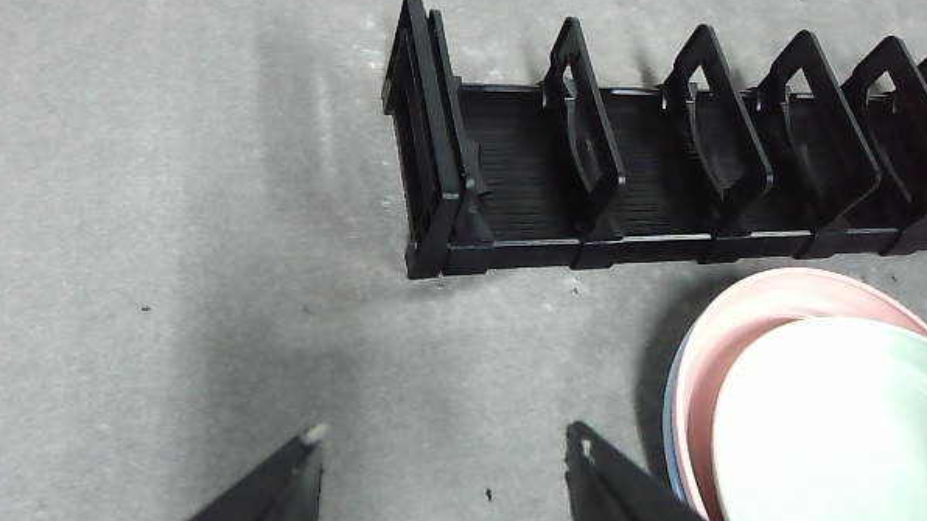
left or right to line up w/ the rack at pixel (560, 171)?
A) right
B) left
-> A)
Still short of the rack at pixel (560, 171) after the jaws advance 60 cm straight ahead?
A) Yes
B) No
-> B)
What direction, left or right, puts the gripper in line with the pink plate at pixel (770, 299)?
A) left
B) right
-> B)
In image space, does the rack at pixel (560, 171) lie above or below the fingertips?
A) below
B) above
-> B)
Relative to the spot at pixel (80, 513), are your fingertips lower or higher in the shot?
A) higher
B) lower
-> A)
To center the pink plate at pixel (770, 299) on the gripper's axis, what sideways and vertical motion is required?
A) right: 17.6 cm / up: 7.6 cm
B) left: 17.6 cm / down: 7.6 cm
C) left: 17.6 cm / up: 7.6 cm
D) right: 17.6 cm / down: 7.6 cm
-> D)
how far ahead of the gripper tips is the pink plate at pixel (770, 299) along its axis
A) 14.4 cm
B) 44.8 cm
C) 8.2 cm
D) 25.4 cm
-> D)
